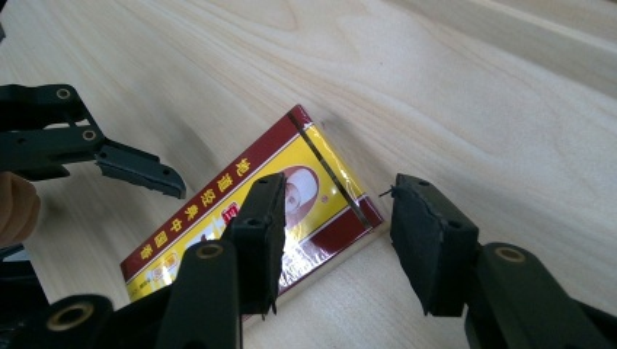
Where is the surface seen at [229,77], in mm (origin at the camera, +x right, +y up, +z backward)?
(-45, 55, -180)

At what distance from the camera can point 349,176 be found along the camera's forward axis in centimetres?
11.5

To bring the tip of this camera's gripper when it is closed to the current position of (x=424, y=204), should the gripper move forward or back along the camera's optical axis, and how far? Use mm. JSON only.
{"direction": "back", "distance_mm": 34}

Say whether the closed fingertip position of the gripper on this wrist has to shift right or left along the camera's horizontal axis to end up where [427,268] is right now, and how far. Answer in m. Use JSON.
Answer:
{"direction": "right", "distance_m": 0.019}

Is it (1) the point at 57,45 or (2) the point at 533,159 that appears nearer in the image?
(2) the point at 533,159

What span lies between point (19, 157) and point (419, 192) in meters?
0.160

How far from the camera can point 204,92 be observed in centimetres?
18.7

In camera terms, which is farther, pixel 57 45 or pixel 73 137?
pixel 57 45

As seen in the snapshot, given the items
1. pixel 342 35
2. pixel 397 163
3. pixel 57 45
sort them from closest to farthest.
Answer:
1. pixel 397 163
2. pixel 342 35
3. pixel 57 45

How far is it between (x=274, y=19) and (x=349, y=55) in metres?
0.054

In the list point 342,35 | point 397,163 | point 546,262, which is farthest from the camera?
point 342,35

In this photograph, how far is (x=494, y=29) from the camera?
123mm

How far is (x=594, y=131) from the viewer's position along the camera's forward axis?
0.105 m

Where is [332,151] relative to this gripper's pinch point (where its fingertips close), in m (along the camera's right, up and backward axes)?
(0.000, 0.015, -0.008)

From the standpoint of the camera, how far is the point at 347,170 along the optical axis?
117mm

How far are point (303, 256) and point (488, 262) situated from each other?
66 mm

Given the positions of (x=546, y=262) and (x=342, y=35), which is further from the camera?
(x=342, y=35)

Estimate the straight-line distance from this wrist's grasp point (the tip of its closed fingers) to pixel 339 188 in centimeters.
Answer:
0.4

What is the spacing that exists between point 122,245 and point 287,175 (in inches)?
5.27

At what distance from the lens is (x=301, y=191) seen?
12.1 cm

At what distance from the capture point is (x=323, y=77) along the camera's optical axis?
153mm

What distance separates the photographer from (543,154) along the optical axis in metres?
0.110

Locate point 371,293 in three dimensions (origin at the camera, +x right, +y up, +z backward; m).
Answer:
(0.025, -0.048, -0.126)

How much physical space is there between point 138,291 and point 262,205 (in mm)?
107

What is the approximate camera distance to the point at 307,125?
0.126 meters

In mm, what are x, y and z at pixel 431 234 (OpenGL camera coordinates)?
(28, -14, -73)

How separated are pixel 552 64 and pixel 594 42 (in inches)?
0.52
